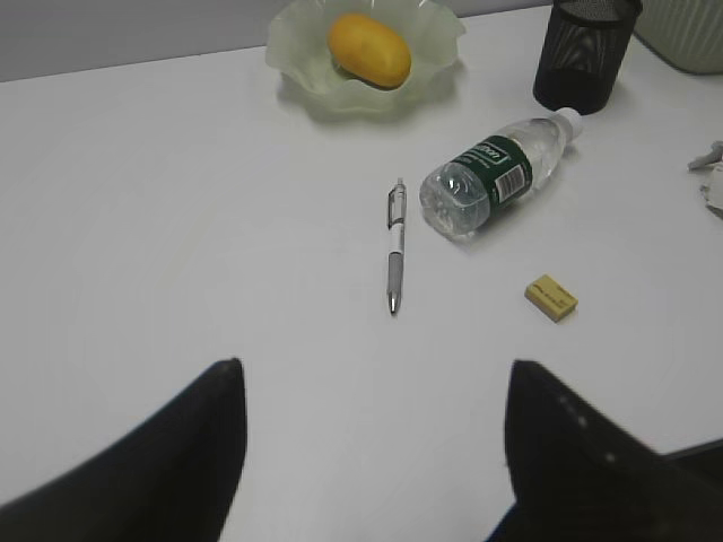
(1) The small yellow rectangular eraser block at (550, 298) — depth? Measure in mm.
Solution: Approximately 415 mm.
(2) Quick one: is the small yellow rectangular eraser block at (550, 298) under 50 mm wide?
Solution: Yep.
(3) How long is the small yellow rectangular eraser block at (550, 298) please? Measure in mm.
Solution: Approximately 34 mm.
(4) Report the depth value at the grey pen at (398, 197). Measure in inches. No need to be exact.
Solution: Approximately 19 in.
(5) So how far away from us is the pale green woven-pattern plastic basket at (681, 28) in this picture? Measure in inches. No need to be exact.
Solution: Approximately 24 in.
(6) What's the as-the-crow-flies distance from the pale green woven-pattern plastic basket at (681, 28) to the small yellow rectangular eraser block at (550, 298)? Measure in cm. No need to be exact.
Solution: Approximately 39 cm.
